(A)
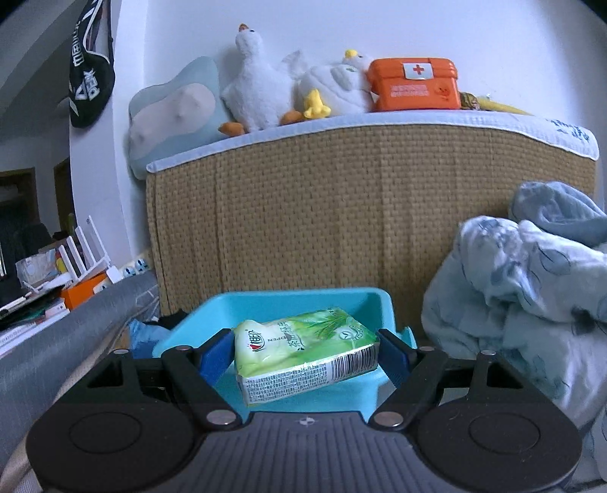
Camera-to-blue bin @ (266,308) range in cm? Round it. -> 40 centimetres
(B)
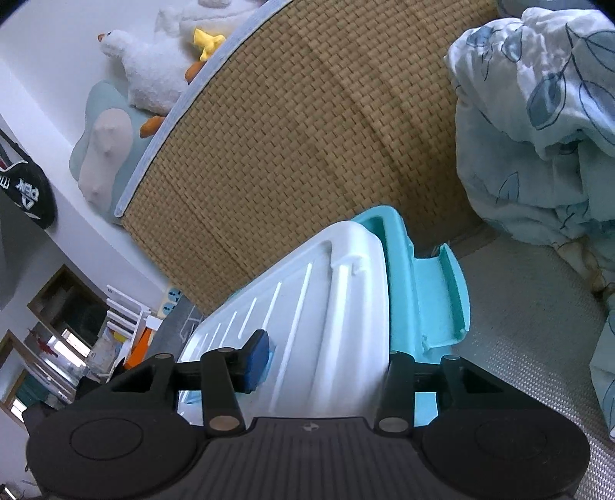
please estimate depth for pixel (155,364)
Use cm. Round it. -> 8 centimetres
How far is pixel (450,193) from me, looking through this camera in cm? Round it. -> 35 centimetres
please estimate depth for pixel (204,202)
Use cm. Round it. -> 47 centimetres
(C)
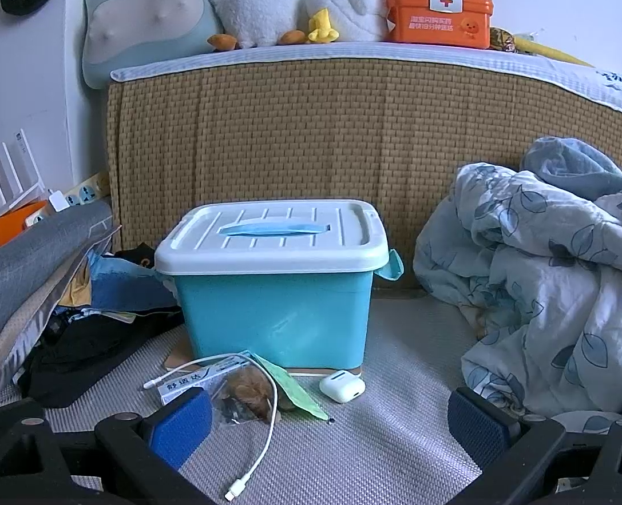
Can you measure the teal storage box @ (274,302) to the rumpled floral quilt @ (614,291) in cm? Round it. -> 37 centimetres
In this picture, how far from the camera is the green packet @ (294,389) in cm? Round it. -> 45 centimetres
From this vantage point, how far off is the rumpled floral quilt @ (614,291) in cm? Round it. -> 36 centimetres
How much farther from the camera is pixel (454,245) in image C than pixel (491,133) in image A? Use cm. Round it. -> 19 centimetres
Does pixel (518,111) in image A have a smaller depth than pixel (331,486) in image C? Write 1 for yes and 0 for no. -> 0
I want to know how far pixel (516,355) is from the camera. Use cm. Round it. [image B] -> 20 centimetres
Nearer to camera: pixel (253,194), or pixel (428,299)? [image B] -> pixel (428,299)
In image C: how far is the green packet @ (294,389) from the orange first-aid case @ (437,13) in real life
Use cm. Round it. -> 69 centimetres
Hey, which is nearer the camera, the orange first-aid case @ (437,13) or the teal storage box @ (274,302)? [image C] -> the teal storage box
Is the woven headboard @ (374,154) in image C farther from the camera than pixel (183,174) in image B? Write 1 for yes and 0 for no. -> 1
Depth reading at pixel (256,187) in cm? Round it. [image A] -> 54 centimetres
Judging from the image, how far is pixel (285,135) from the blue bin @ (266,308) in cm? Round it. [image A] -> 33 centimetres
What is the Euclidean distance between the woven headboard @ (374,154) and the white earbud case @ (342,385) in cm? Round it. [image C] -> 43 centimetres
